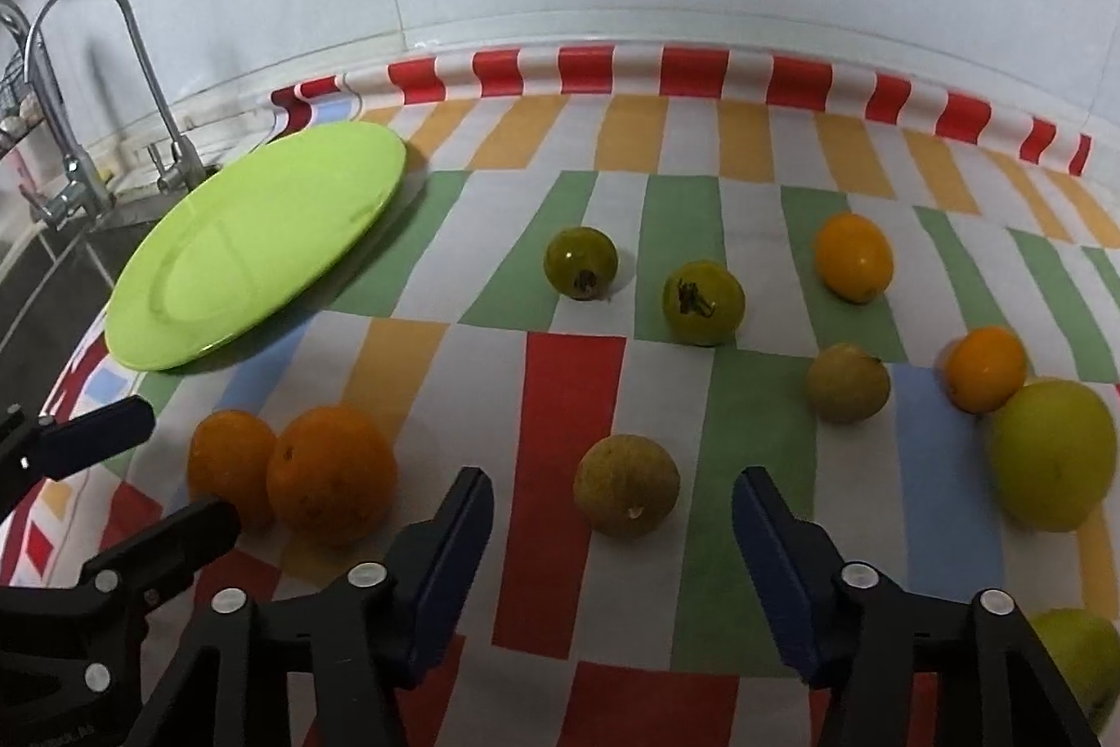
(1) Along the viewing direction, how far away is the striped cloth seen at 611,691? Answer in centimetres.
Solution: 11 cm.
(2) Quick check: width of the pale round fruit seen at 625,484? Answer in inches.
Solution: 1 in.
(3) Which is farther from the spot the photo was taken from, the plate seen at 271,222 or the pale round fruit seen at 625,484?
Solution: The plate.
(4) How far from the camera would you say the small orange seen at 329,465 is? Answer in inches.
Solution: 5 in.
